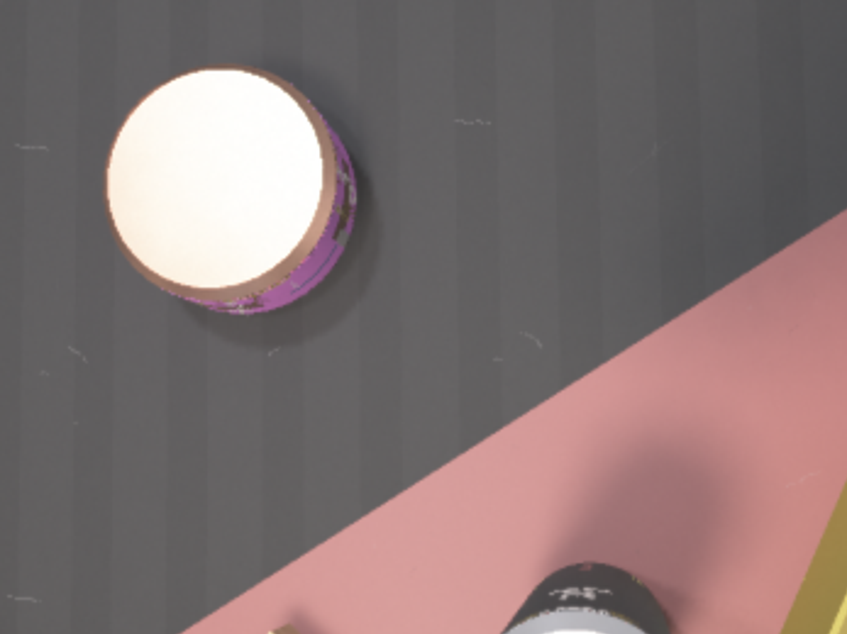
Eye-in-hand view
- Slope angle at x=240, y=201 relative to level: 0°
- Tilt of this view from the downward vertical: 14°
